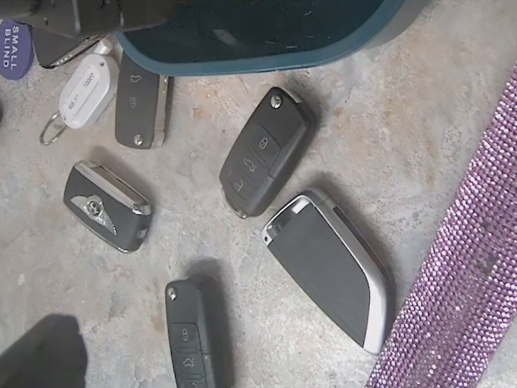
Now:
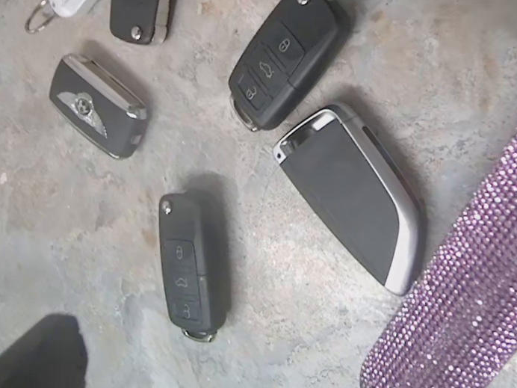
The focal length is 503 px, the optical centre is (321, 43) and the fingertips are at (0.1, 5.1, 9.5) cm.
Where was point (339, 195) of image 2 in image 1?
[318, 269]
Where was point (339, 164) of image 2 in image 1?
[316, 242]
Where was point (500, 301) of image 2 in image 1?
[449, 350]
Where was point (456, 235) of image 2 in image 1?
[411, 296]
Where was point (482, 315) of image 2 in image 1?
[436, 363]
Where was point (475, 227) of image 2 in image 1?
[424, 288]
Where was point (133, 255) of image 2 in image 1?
[143, 341]
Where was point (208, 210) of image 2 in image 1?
[209, 293]
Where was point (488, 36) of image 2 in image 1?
[427, 123]
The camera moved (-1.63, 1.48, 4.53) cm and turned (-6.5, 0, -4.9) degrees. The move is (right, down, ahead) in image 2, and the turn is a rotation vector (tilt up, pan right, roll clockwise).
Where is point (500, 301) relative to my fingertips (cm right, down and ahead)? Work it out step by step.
In image 1: (449, 350)
Lens distortion: small
With the camera's turn undone = (449, 350) rotated by (6.5, 0, 4.9) degrees = (419, 285)
Shift in x = 419 - 500 = -81 px
Pixels from centre = 419 - 321 = 98 px
Depth = (focal length * move right - pixels from centre * move ahead) / shift = (503 * (-1.63) - 98 * 4.53) / (-81) = (-819.89 - 443.94) / (-81) = -1263.83 / (-81) = 15.6 cm
Right of the camera: about 5.6 cm
Down from the camera: about 7.4 cm
Offset = (right, down, depth) - fingertips = (5.6, 7.4, 15.6) - (0.1, 5.1, 9.5) = (5.5, 2.3, 6.1) cm
Between the fingers? no
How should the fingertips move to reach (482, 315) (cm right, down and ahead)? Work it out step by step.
In image 1: (436, 363)
Lens distortion: small
With the camera's turn undone = (436, 363) rotated by (6.5, 0, 4.9) degrees = (405, 296)
Shift in x = 405 - 482 = -77 px
Pixels from centre = 405 - 321 = 84 px
Depth = (focal length * move right - pixels from centre * move ahead) / shift = (503 * (-1.63) - 84 * 4.53) / (-77) = (-819.89 - 380.52) / (-77) = -1200.41 / (-77) = 15.6 cm
Right of the camera: about 5.0 cm
Down from the camera: about 7.8 cm
Offset = (right, down, depth) - fingertips = (5.0, 7.8, 15.6) - (0.1, 5.1, 9.5) = (4.9, 2.7, 6.1) cm
Between the fingers? no
